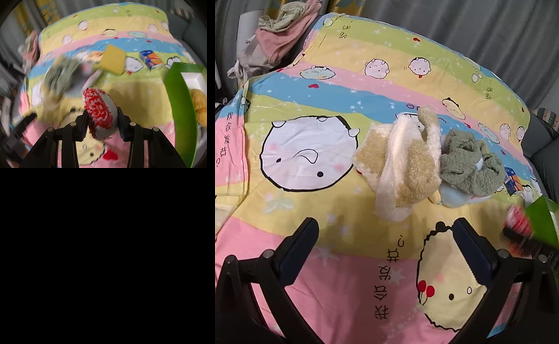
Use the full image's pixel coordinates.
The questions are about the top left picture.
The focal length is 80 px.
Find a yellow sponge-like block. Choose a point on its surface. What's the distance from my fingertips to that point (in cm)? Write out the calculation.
Where the fingertips would meet: at (103, 110), depth ≈ 12.9 cm
Yellow sponge-like block: at (112, 60), depth ≈ 20.1 cm
Ahead = object depth − fingertip depth = 20.1 − 12.9 = 7.2 cm
Right of the fingertips ≈ 2.5 cm
Down from the fingertips ≈ -10.9 cm
Straight-line distance = √(ahead² + right² + down²) = √(7.2² + 2.5² + (-10.9)²) = 13.3 cm
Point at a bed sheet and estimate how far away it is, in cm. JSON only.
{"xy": [135, 98], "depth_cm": 17.3}
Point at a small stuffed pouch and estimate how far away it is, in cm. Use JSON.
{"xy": [100, 111], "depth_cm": 9.2}
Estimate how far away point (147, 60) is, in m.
0.192
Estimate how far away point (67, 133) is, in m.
0.060
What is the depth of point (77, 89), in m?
0.170
